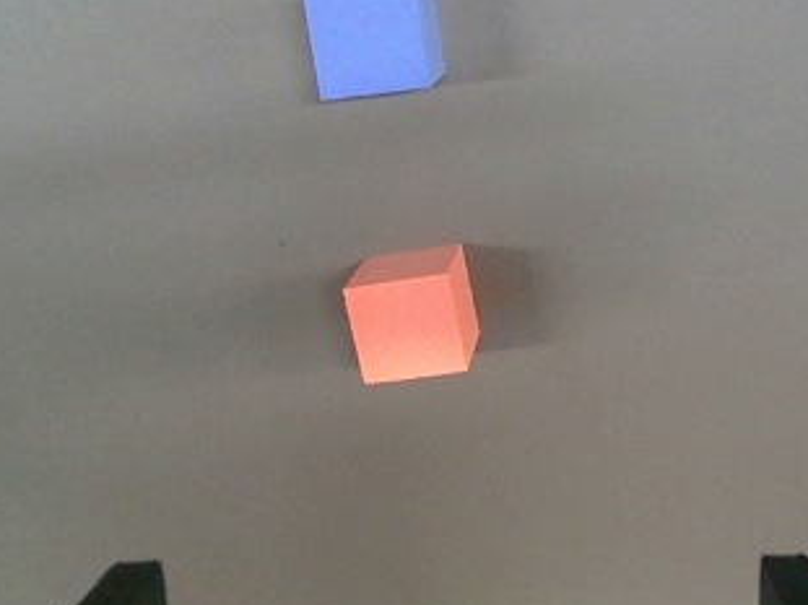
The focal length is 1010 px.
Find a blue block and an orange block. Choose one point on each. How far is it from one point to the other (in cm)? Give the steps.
Blue block: pixel (378, 42), depth: about 52.9 cm
Orange block: pixel (411, 310), depth: about 57.1 cm
Difference in the image plane: about 14.5 cm
Depth difference = 57.1 - 52.9 = 4.2 cm
Distance = sqrt(difference in the image plane^2 + depth difference^2) = sqrt(14.5^2 + 4.2^2) = 15.1 cm
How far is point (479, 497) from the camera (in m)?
0.67
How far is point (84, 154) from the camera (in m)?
0.62
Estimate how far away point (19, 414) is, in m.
0.67
